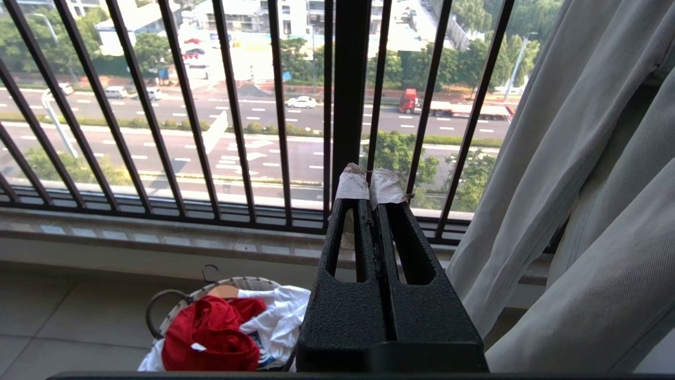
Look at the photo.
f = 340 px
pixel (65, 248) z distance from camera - 131cm
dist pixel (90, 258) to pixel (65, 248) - 9cm
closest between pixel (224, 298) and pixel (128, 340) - Pixel (224, 298)
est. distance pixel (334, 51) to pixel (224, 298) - 73cm
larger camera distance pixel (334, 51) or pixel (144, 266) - Pixel (144, 266)
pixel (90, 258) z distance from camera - 134cm
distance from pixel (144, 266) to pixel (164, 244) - 21cm
